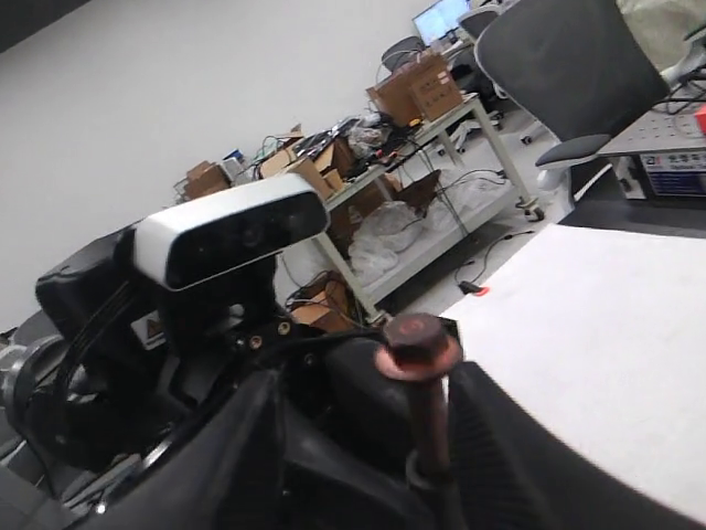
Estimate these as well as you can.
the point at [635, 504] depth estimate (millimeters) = 68
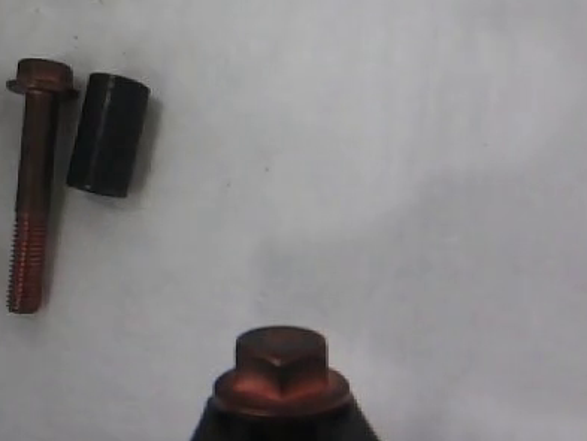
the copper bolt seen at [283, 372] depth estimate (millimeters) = 95
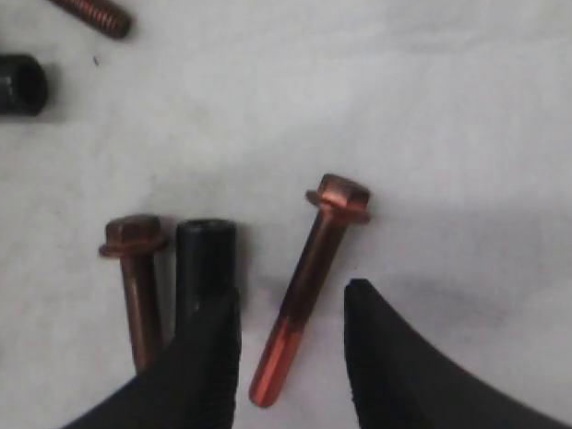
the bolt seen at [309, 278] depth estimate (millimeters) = 130
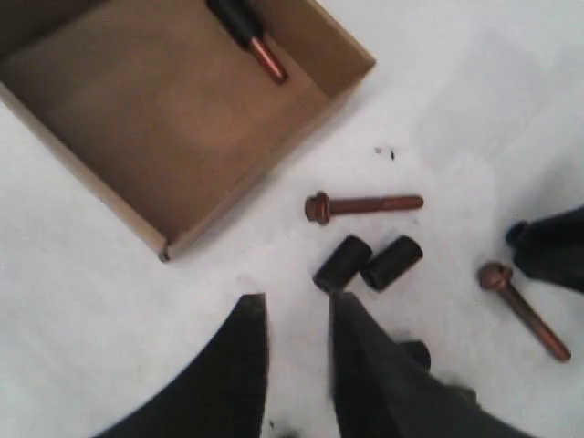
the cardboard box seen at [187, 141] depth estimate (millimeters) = 254
